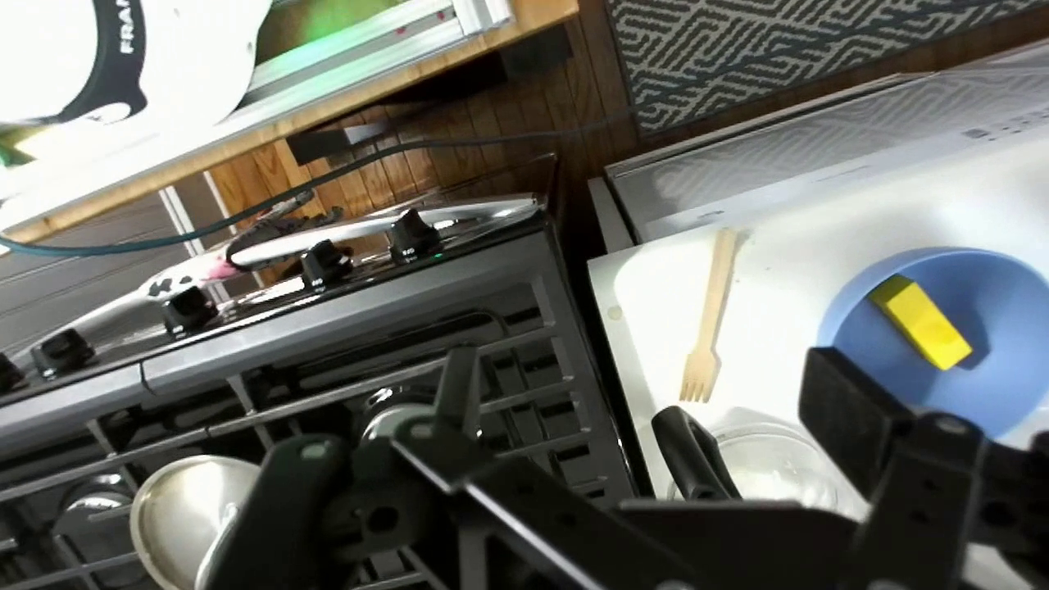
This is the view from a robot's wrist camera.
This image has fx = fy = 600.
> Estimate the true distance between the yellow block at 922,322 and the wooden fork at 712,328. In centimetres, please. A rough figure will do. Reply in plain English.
The straight-line distance between the yellow block at 922,322 and the wooden fork at 712,328 is 16 centimetres.
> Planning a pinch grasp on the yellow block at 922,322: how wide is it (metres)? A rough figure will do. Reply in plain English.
The breadth of the yellow block at 922,322 is about 0.03 metres.
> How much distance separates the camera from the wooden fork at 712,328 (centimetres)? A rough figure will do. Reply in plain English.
In camera coordinates, the wooden fork at 712,328 has a depth of 52 centimetres.
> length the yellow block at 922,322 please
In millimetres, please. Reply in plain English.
From one end to the other, the yellow block at 922,322 is roughly 88 millimetres.
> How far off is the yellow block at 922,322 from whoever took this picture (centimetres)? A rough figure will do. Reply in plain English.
Measured from the camera, the yellow block at 922,322 is 47 centimetres away.
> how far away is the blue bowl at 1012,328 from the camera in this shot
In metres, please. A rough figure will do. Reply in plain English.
Seen from the camera, the blue bowl at 1012,328 lies at a depth of 0.46 metres.
